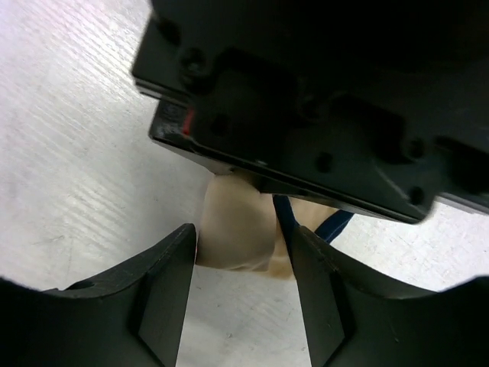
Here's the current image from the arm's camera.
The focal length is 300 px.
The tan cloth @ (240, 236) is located 0.013 metres from the end effector's fingertips.
